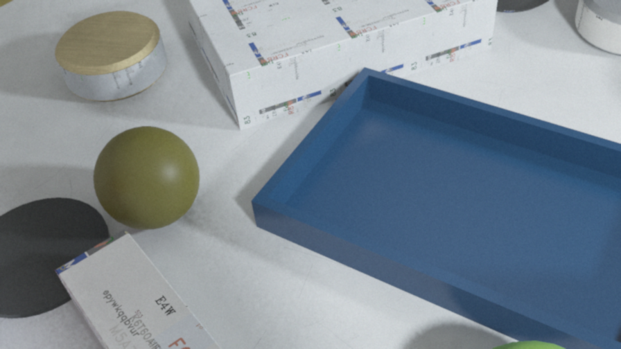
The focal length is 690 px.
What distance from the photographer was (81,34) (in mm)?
562

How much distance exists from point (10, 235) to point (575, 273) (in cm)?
36.0

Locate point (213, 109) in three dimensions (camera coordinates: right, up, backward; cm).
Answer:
(-7.6, 5.1, -53.8)

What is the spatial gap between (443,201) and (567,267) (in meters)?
0.087

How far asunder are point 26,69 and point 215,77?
0.573ft

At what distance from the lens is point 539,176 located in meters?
0.459

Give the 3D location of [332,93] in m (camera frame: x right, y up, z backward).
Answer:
(0.017, 0.062, -0.528)

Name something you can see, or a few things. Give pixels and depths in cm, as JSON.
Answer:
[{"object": "can", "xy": [111, 56], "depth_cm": 53.8}, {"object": "ball", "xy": [146, 178], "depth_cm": 41.2}]

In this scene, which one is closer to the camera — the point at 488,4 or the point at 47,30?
the point at 488,4

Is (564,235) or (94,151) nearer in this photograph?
(564,235)

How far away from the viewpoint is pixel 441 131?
1.627ft

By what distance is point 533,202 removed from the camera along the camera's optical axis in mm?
444

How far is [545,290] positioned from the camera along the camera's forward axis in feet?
1.306

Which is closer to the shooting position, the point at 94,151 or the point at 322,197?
the point at 322,197

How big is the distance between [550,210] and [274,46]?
22.2cm

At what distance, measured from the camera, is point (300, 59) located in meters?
0.495

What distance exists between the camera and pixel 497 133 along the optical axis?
48.3cm

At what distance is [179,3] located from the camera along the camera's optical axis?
648mm
